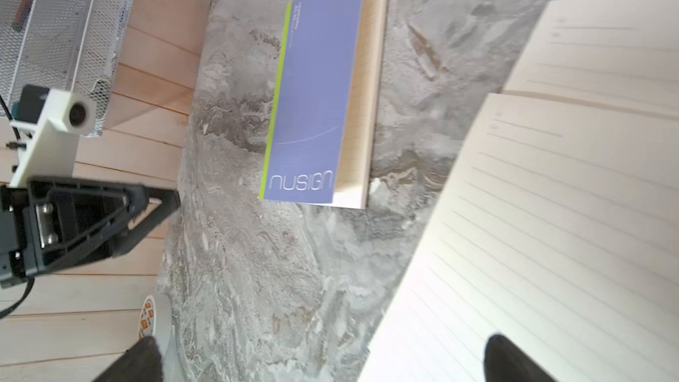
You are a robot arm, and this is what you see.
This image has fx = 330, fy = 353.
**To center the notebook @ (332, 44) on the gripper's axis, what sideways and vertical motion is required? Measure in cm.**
Shift 0.3 cm right and 4.4 cm up.

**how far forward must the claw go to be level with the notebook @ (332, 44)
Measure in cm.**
About 26.6 cm, forward only.

